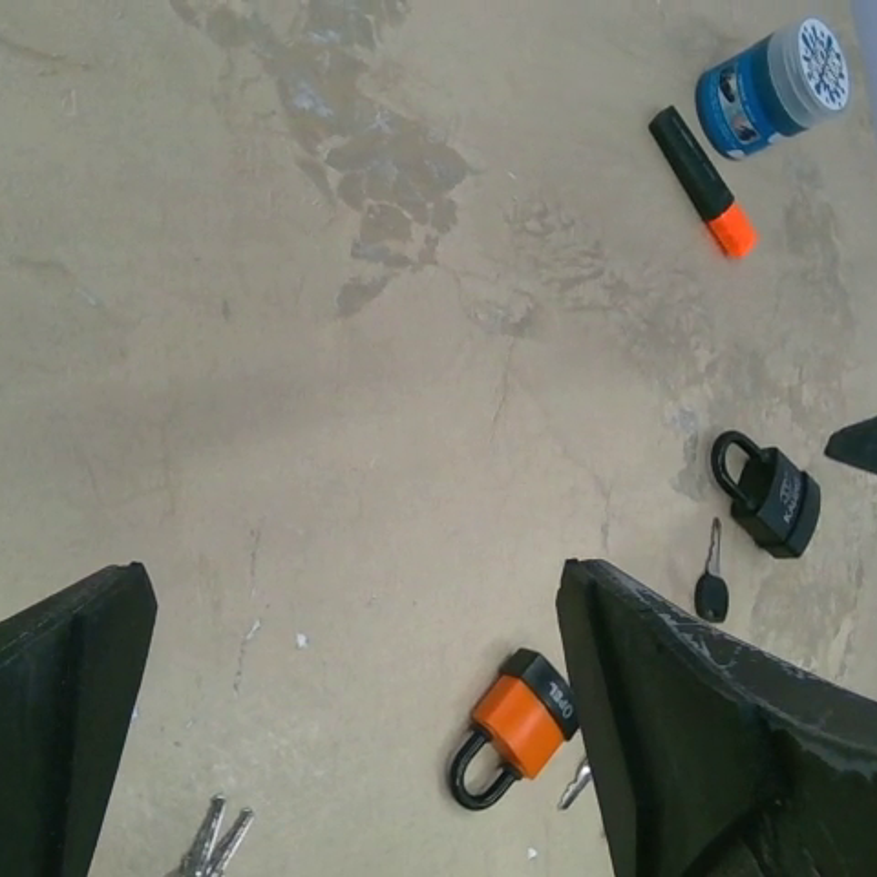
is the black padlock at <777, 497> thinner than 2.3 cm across nope
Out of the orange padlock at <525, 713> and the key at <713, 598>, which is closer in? orange padlock
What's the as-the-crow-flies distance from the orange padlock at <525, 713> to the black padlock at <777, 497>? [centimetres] 23.4
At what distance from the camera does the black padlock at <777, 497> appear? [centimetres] 48.0
